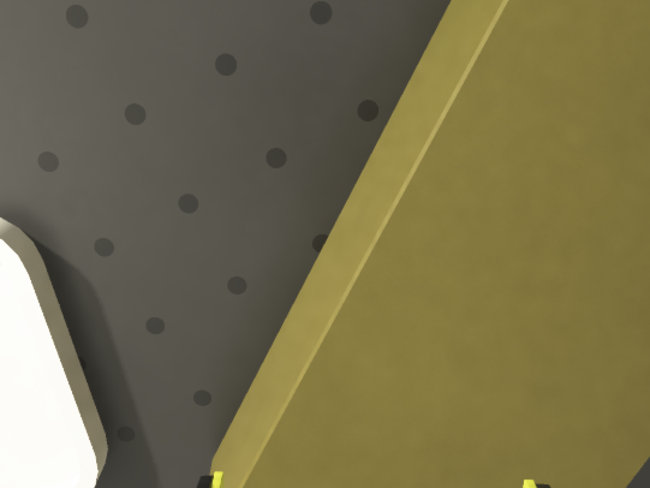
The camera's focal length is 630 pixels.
More than 20 cm between the camera and the box at column 495, row 265?
=> No
Of point column 131, row 183 and point column 469, row 269, which sits deeper in the scene?
=> point column 131, row 183
How far apart are point column 106, row 147 and the box at column 495, row 265 in real space, point to point? Use centimeters.
=> 11.9
Camera-to-point column 106, row 147 range? Use centimeters.
=> 18.9
How far from the camera would you say point column 347, row 136 is? Use centimeters.
=> 19.2
